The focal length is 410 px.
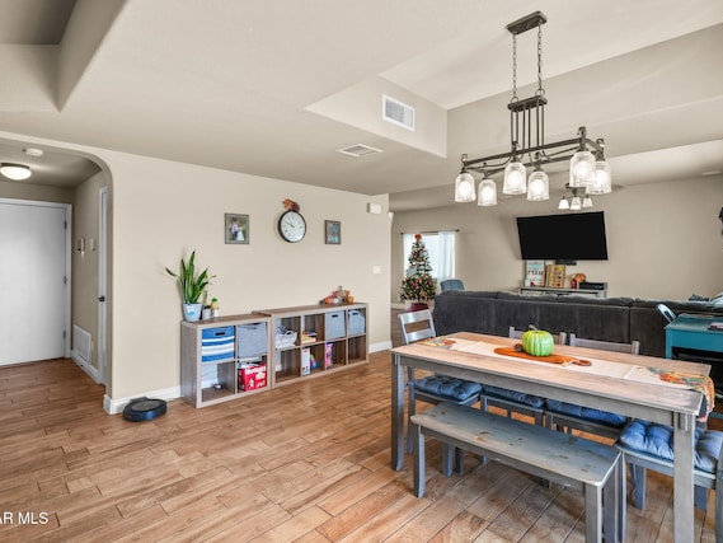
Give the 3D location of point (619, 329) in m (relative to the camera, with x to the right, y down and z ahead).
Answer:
(2.66, 0.60, 4.20)

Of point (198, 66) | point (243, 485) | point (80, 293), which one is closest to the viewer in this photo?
point (198, 66)

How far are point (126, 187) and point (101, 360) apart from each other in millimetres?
1978

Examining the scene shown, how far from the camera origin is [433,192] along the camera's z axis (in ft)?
23.2

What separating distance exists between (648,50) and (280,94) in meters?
2.23

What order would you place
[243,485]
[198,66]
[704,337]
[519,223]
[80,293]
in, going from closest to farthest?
1. [198,66]
2. [243,485]
3. [704,337]
4. [80,293]
5. [519,223]

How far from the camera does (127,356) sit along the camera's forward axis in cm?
357

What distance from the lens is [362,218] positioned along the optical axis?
18.2 ft

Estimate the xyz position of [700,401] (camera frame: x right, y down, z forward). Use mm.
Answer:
(1340, 512, 1606)

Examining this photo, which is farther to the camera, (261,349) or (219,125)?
(261,349)

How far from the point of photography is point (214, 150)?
3.41 metres

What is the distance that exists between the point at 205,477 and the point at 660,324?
13.7 ft

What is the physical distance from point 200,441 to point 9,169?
334 cm

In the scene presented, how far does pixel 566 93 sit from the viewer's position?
280 centimetres

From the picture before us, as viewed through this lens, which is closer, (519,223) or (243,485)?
(243,485)

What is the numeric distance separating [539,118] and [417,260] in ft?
20.5

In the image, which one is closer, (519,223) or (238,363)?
(238,363)

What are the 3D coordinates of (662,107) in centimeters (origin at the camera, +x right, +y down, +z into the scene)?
(181, -98, 244)

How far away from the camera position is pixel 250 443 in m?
2.92

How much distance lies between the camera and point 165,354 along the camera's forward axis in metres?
3.80

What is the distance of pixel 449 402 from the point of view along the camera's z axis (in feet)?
7.96

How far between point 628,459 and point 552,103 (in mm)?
2281

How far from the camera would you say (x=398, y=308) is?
10.1 m
